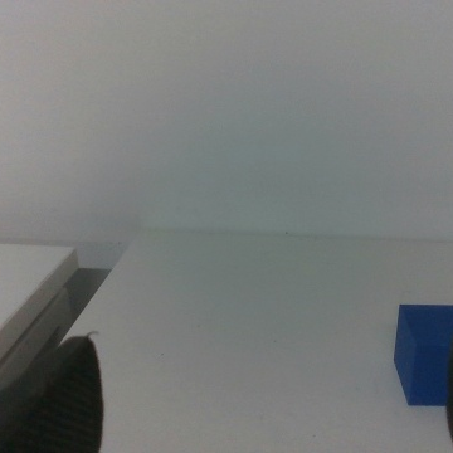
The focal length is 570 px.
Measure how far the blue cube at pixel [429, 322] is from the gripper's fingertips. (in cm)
Approximately 30.9 cm.
